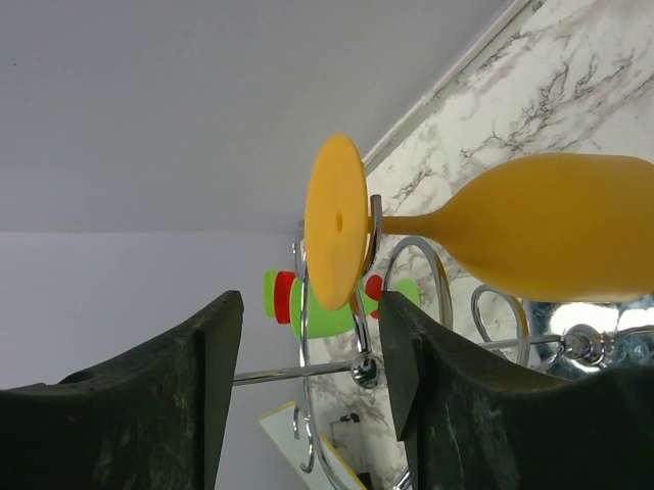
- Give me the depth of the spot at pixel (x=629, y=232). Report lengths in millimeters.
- 180 millimeters
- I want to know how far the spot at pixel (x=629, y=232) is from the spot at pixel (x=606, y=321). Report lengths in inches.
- 6.1 inches
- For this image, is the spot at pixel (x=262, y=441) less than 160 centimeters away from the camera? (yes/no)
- yes
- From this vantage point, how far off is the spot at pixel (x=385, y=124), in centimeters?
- 63.7 centimeters
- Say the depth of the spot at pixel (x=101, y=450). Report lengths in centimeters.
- 5.7 centimeters
